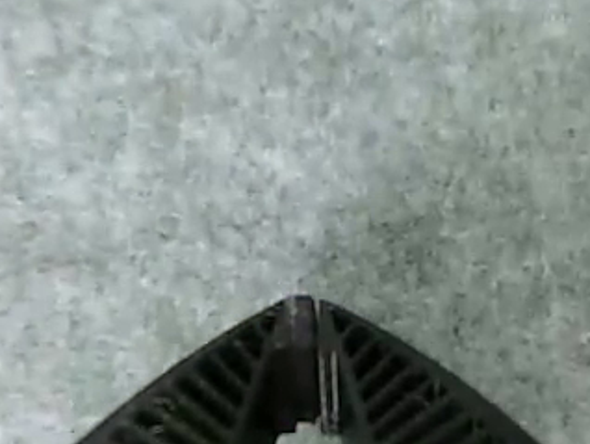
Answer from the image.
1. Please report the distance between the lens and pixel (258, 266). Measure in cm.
14.9 cm
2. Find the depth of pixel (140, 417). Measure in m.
0.104 m
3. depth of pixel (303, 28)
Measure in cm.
14.0 cm
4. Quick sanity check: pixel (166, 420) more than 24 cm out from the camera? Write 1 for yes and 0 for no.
0
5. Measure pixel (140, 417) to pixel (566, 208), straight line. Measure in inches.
3.0 in
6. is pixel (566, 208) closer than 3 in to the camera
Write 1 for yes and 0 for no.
0
